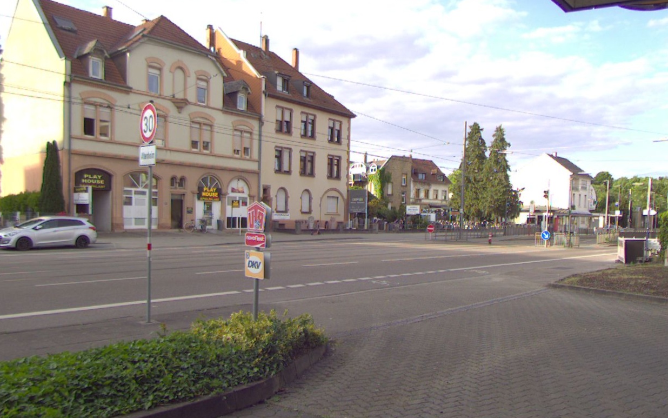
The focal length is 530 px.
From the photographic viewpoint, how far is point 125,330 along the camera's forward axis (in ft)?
24.8

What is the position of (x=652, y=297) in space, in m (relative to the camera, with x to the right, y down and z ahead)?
(6.45, 1.74, 10.82)

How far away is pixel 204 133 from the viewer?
40.9m

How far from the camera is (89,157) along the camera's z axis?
33858 mm

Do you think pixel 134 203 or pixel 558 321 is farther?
pixel 134 203

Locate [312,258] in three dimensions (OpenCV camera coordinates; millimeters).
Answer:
(-813, 1780, 19767)

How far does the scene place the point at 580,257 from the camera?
83.4 feet

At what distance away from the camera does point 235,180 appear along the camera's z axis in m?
43.3

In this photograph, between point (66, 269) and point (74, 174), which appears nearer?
point (66, 269)

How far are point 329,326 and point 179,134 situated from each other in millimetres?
33172

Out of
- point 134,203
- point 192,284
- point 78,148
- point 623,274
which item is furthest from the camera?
point 134,203

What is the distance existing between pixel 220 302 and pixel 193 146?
3176 cm

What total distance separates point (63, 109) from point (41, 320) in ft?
91.2

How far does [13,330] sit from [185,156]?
33.1m

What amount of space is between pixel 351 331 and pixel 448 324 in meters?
1.71

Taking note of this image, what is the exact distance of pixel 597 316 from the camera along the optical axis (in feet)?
29.7

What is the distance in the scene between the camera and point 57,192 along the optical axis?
105 ft

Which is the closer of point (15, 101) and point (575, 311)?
point (575, 311)

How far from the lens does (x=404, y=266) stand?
1837 centimetres

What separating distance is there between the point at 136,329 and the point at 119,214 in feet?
98.7

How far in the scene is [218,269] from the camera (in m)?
15.5

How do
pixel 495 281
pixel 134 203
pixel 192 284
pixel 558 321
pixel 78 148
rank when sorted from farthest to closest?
pixel 134 203, pixel 78 148, pixel 495 281, pixel 192 284, pixel 558 321

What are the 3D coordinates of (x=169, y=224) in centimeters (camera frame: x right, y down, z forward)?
(-1197, 109, 3863)
